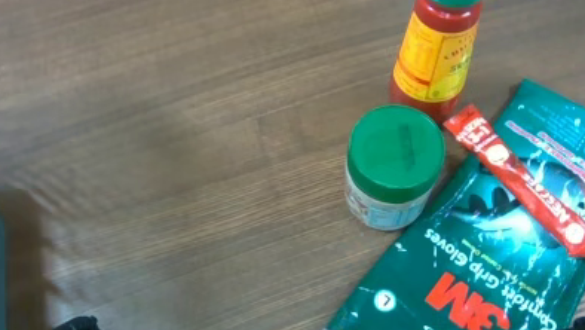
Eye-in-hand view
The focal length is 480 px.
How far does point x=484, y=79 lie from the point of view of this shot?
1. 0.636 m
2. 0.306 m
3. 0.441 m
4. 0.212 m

3

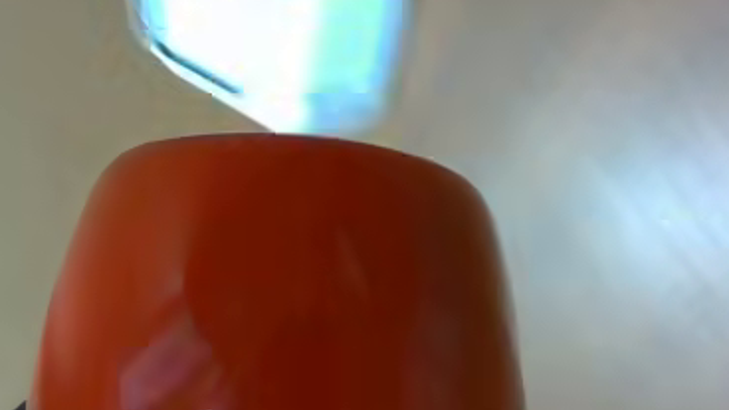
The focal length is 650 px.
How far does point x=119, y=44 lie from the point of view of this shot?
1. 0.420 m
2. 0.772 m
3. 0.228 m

1

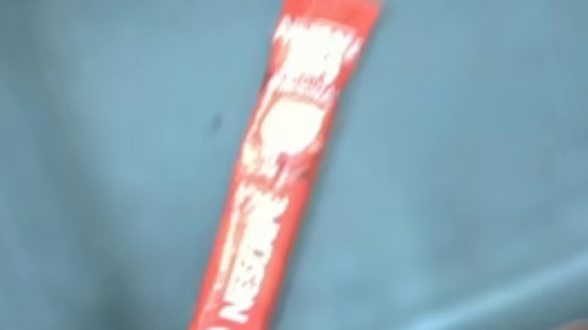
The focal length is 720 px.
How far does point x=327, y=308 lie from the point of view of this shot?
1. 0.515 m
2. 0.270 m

2

